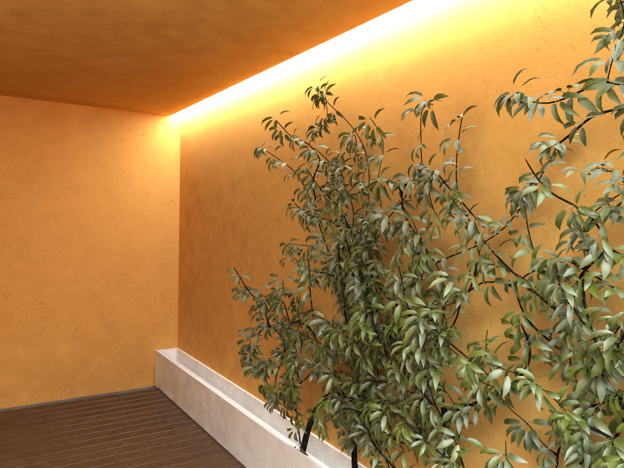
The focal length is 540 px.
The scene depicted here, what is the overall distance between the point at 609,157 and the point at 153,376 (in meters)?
5.24

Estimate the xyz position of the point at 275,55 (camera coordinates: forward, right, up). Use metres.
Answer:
(3.71, -0.25, 1.22)

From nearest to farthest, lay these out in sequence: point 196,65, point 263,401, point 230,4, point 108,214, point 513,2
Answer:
1. point 513,2
2. point 230,4
3. point 196,65
4. point 263,401
5. point 108,214

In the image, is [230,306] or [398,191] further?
[230,306]

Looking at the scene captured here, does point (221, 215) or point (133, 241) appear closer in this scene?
point (221, 215)

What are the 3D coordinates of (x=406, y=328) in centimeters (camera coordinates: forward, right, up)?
(233, 41, -41)

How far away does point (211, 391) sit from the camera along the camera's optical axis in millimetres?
4644

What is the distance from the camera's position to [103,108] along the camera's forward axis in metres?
5.62

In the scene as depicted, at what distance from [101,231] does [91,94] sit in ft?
4.72

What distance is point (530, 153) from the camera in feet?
7.57

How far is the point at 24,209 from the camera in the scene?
526cm

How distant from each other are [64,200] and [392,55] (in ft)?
12.6

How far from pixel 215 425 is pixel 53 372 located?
6.57 ft

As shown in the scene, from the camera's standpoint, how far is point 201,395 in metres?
4.83

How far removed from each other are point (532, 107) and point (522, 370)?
96 cm

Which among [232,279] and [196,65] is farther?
[232,279]

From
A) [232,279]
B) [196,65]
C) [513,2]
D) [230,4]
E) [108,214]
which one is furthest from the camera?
[108,214]

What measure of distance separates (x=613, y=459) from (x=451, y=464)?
30.7 inches

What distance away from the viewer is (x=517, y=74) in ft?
6.28

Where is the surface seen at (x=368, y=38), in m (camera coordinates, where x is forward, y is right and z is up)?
(3.23, 0.34, 1.17)

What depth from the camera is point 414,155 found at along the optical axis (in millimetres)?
2906

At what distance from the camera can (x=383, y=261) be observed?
312 centimetres

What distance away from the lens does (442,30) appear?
273cm
